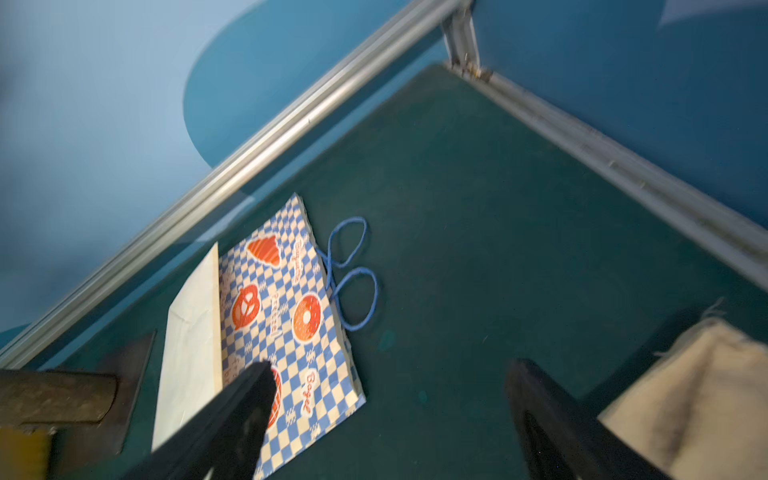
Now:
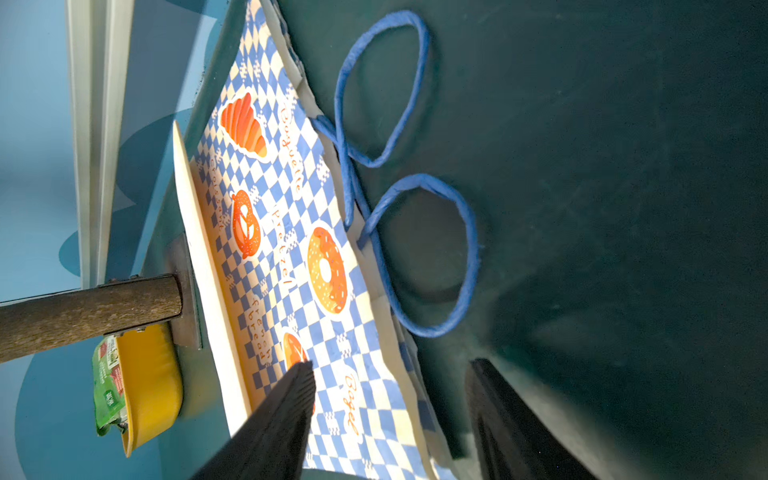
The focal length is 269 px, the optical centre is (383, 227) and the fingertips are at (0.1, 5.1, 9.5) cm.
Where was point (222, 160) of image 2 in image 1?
[240, 267]
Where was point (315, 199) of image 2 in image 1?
[308, 282]
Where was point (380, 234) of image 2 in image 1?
[339, 296]
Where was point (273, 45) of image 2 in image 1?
[301, 217]
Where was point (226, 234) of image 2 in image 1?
[224, 315]
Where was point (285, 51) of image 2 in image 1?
[306, 220]
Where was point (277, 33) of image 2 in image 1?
[303, 213]
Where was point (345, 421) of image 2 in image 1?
[301, 408]
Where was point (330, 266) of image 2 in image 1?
[311, 313]
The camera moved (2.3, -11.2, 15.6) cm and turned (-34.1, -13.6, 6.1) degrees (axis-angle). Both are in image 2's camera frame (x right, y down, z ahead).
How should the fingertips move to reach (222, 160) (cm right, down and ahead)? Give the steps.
Same point in image 1: (240, 267)
Lens distortion: small
Corrected for the turn = (240, 267) rotated by (34.1, 13.6, -6.1) degrees = (304, 114)
Shift in x = 304 − 222 = 82 px
Pixels from centre = 304 − 383 = -79 px
Depth = (focal length × move right − pixels from centre × move ahead) ÷ shift = (269 × 2.3 − (-79) × 15.6) ÷ 82 = (618.7 − (-1232.4)) ÷ 82 = 1851.1 ÷ 82 = 22.6 cm
Right of the camera ≈ -13.6 cm
Down from the camera ≈ -5.2 cm
From the fingertips = (right, down, depth) − fingertips = (-13.6, -5.2, 22.6) − (0.1, 5.1, 9.5) = (-13.7, -10.3, 13.1) cm
Is that point where the fingertips would close? no
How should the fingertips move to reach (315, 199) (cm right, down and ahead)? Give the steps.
Same point in image 1: (308, 282)
Lens distortion: small, but non-square pixels can throw off triangulation
Depth ≈ 14.9 cm
Right of the camera = (x − centre x) × depth ÷ focal length = (315 − 383) × 14.9 ÷ 269 = -3.8 cm
Down from the camera = (y − centre y) × depth ÷ focal length = (199 − 227) × 14.9 ÷ 269 = -1.6 cm
From the fingertips = (right, down, depth) − fingertips = (-3.8, -1.6, 14.9) − (0.1, 5.1, 9.5) = (-3.9, -6.7, 5.4) cm
Is that point where the fingertips would close? no
